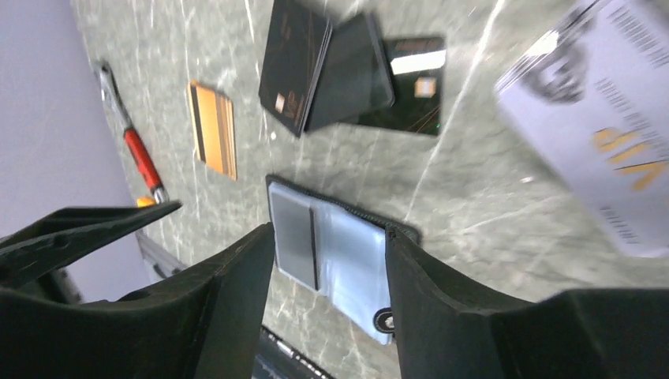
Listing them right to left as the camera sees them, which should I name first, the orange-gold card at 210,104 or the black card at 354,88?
the black card
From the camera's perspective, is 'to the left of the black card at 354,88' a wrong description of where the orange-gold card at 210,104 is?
no
